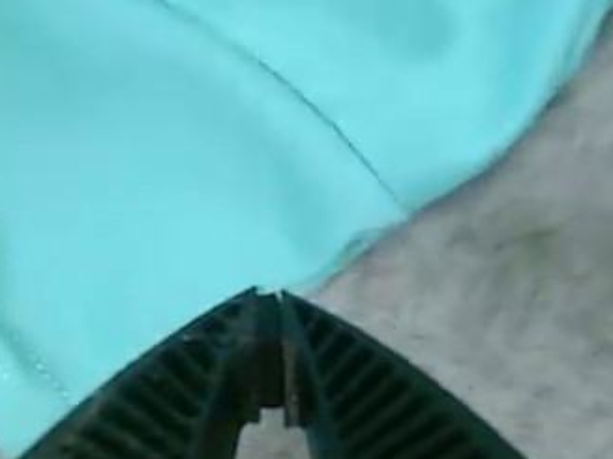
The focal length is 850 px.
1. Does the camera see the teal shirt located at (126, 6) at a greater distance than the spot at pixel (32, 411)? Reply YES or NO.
NO
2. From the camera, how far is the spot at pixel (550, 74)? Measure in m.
0.167 meters
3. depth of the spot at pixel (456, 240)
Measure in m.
0.180 meters
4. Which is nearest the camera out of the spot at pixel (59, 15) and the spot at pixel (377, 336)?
the spot at pixel (59, 15)
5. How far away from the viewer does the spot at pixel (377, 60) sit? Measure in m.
0.165 meters
